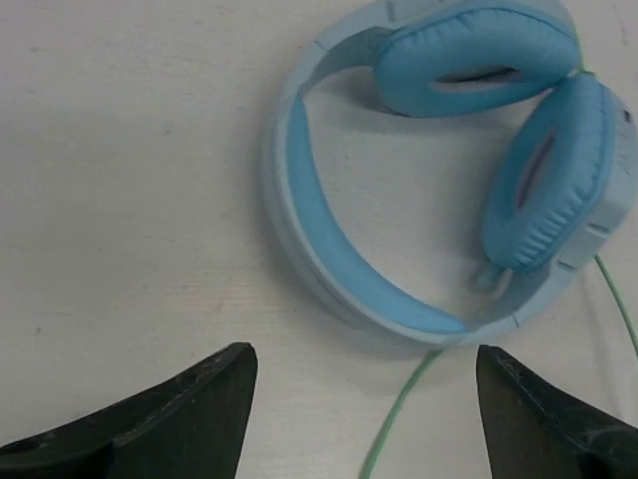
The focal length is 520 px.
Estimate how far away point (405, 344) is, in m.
0.302
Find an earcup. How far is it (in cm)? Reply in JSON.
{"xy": [554, 174], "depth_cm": 25.5}
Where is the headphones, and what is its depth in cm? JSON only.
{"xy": [454, 46], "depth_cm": 24.4}
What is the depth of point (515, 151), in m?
0.316
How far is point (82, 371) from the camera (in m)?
0.242
